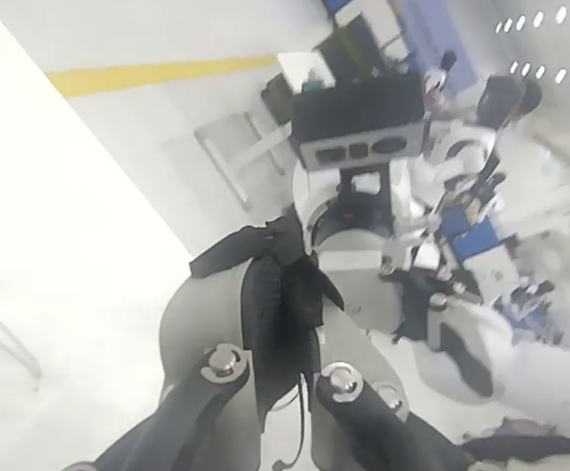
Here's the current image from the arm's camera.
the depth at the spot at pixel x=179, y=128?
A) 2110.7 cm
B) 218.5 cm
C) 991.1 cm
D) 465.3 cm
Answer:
B
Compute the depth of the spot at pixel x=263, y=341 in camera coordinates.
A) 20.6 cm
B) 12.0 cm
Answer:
B
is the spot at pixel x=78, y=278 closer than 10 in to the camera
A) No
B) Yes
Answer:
A
